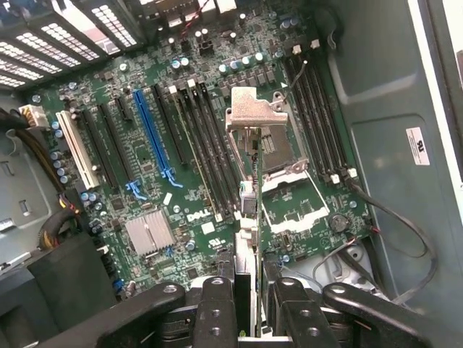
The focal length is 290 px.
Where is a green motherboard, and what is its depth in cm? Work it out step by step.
Location: (184, 76)
Opposite edges: (81, 194), (340, 111)
Size in pixels = sqrt((340 - 81)^2 + (194 - 111)^2) = 272 px
True size: about 30.4 cm
Distance = focal length * true size / size in pixels = 290 * 30.4 / 272 = 32.4 cm
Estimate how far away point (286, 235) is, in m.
0.324
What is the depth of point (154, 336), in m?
0.095
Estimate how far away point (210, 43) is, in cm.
29.8
